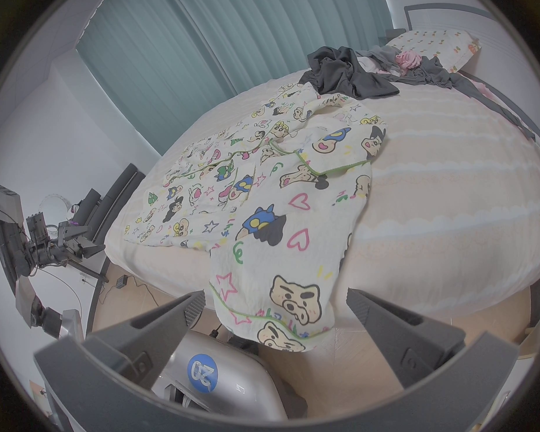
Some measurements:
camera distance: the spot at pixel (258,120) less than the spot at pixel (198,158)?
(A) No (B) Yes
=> (B)
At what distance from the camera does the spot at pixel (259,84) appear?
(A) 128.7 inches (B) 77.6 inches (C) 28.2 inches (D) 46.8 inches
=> (D)
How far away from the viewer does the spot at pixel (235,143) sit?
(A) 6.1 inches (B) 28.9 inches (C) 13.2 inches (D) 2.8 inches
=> (C)
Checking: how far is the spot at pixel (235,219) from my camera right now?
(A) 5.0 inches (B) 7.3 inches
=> (B)
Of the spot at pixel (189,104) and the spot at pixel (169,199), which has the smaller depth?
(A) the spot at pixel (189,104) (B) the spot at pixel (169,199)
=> (B)
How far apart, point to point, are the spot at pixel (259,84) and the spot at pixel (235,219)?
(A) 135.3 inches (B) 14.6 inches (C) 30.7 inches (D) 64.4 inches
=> (D)
